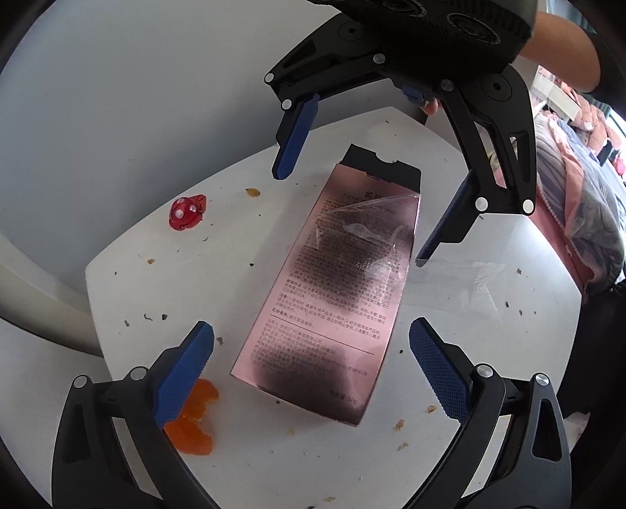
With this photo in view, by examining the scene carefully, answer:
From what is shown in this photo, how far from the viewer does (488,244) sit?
0.168 m

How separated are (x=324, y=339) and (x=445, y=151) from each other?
251 millimetres

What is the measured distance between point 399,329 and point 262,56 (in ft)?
0.768

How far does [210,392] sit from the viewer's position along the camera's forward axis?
106 mm

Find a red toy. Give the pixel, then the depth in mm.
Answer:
[186,213], 159 mm

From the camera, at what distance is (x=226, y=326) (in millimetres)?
127

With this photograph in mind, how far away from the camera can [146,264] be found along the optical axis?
0.462ft

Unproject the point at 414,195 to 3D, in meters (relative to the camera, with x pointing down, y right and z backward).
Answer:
(-0.040, 0.066, -0.141)

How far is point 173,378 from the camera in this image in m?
0.065

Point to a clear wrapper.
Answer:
(458, 289)

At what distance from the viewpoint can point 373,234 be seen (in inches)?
4.84

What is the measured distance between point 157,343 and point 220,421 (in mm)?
59

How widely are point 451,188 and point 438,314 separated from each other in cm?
12.9

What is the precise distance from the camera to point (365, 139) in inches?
8.58

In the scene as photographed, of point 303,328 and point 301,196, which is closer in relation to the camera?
point 303,328

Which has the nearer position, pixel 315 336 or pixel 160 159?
pixel 315 336

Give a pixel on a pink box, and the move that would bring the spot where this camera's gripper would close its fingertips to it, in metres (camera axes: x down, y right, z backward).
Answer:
[325,289], offset (-0.020, 0.006, 0.023)

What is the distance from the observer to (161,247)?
0.486ft

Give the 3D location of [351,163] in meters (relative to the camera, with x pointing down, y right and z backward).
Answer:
(-0.062, 0.026, -0.149)

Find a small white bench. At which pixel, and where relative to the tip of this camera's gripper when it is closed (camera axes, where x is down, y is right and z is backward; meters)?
[117,282], offset (-0.016, -0.142, -0.002)

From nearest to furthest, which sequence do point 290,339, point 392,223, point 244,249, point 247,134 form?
point 290,339
point 392,223
point 244,249
point 247,134
